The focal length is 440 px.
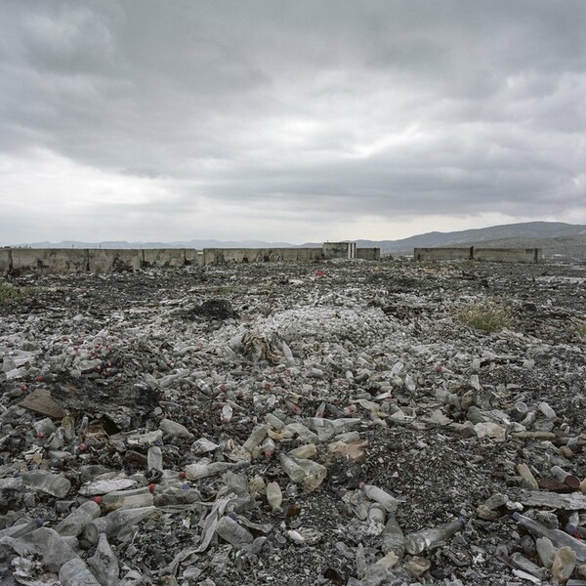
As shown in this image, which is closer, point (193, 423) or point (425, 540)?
point (425, 540)

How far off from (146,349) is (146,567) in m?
3.11

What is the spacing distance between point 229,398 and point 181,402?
17.0 inches

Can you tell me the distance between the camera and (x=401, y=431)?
3.33 meters

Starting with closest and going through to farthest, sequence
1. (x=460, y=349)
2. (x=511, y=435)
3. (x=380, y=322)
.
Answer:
(x=511, y=435)
(x=460, y=349)
(x=380, y=322)

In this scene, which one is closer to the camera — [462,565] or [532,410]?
[462,565]

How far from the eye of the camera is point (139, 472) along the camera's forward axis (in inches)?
109

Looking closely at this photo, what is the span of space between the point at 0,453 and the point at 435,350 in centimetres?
462

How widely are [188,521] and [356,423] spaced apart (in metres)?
1.64

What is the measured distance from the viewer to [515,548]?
7.07 ft

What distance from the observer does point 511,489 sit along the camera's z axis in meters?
2.61

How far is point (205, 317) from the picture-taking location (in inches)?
274

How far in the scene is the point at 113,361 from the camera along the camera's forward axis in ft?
14.3

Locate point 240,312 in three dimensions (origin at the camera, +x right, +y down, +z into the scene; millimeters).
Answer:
(-891, 325, 7562)

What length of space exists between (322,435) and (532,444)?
154cm

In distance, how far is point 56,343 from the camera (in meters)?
5.23

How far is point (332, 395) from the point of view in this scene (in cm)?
425

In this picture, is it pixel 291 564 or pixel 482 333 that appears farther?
pixel 482 333

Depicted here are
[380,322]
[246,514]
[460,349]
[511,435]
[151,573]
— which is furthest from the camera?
[380,322]

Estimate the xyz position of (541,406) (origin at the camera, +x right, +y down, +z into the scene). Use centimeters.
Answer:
(214, 98, 382)

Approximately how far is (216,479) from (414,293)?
8.31 m

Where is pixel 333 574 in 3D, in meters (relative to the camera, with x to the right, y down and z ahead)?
(0.18, 1.28, 2.02)

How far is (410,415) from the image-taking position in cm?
382
